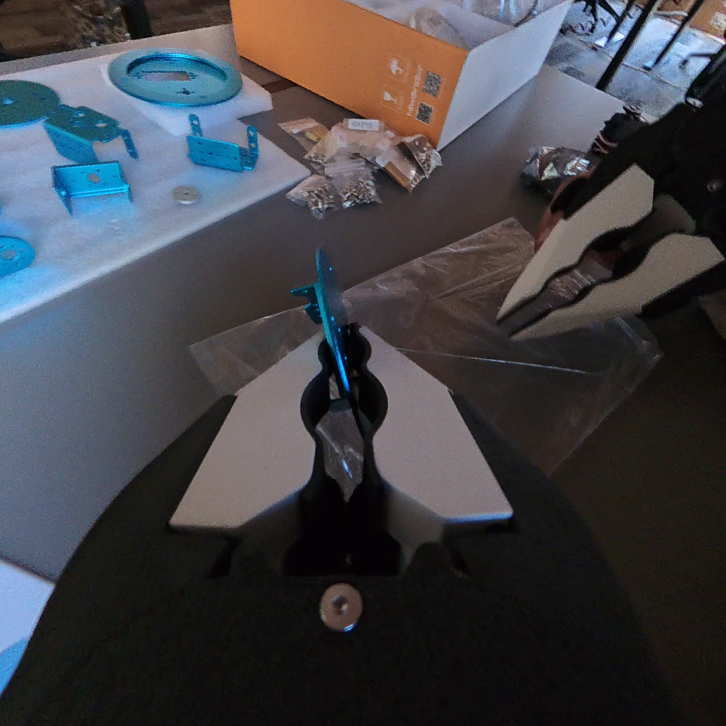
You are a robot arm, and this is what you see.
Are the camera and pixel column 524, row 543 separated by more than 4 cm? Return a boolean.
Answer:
True
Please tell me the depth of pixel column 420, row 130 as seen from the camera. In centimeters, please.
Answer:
Around 36.6 cm
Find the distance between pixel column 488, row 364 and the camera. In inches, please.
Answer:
Around 9.9 in
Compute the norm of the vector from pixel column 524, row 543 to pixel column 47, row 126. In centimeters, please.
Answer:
Around 39.5 cm
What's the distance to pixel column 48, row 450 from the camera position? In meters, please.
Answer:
Around 0.175 m
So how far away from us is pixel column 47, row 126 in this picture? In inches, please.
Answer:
Around 10.2 in
